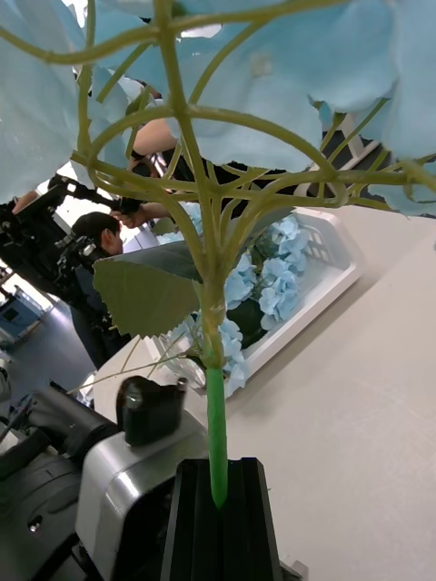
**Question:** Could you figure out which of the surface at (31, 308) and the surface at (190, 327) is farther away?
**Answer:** the surface at (31, 308)

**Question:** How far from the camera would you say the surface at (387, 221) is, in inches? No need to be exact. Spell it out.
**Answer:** twenty-six inches

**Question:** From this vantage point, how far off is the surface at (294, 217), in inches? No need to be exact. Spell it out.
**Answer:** twenty-six inches

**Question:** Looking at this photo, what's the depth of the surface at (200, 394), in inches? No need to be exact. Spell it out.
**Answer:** twenty-two inches

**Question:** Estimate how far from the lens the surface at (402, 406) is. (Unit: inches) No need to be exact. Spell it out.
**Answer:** sixteen inches

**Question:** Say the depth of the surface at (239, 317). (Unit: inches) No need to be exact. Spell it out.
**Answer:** twenty-five inches

